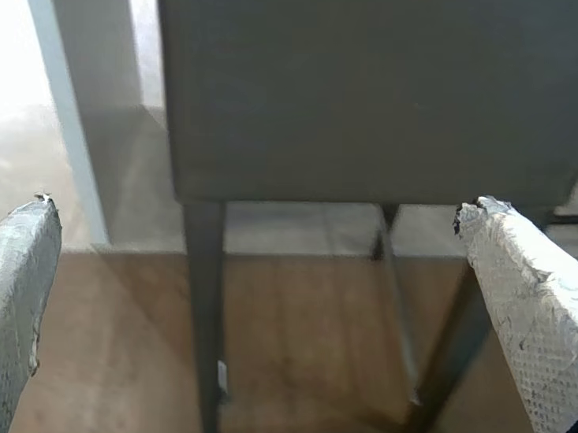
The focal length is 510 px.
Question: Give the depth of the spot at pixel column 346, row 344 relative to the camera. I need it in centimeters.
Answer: 99.7 cm from the camera.

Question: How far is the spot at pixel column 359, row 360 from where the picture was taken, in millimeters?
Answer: About 976 mm.

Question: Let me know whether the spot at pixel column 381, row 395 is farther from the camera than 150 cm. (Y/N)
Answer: N

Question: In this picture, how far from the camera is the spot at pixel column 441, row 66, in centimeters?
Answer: Approximately 41.0 cm.

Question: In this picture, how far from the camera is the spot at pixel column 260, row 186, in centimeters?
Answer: It's about 47.8 cm away.

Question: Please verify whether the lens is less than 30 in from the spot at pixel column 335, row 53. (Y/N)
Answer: Y

